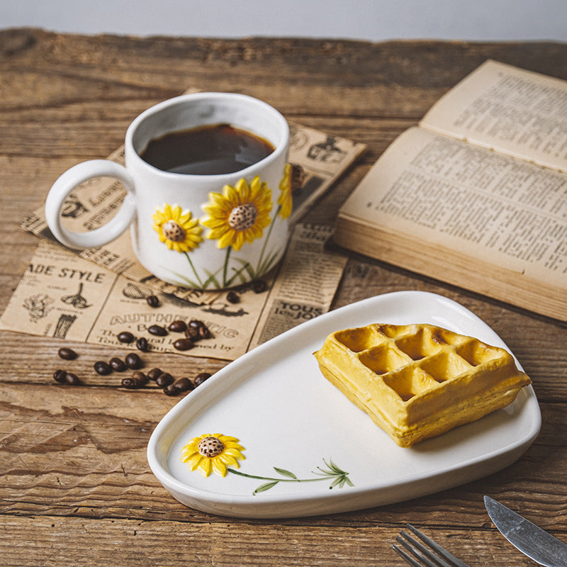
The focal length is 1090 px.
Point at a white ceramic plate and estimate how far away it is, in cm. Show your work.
Location: (329, 427)
Endpoints: (147, 450), (536, 399)
Size in pixels = √((536 - 147)² + (450 - 399)²) = 392 px
True size ≈ 19.4 cm
Depth = focal length · true size / size in pixels = 1090 · 19.4 / 392 = 53.9 cm
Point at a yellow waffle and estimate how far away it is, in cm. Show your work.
Location: (418, 377)
Endpoints: (320, 364), (529, 383)
Size in pixels = √((529 - 320)² + (383 - 364)²) = 210 px
True size ≈ 10.4 cm
Depth = focal length · true size / size in pixels = 1090 · 10.4 / 210 = 54.0 cm
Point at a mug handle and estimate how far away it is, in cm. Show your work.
Location: (69, 186)
Endpoints: (59, 240), (122, 166)
Size in pixels = √((122 - 59)² + (240 - 166)²) = 97 px
True size ≈ 5.4 cm
Depth = focal length · true size / size in pixels = 1090 · 5.4 / 97 = 60.7 cm
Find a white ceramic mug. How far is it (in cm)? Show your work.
Location: (194, 203)
Endpoints: (47, 218), (290, 186)
Size in pixels = √((290 - 47)² + (218 - 186)²) = 245 px
True size ≈ 13.8 cm
Depth = focal length · true size / size in pixels = 1090 · 13.8 / 245 = 61.4 cm
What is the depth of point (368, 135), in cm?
78.0
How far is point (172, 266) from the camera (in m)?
0.626
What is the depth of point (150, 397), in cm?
58.4
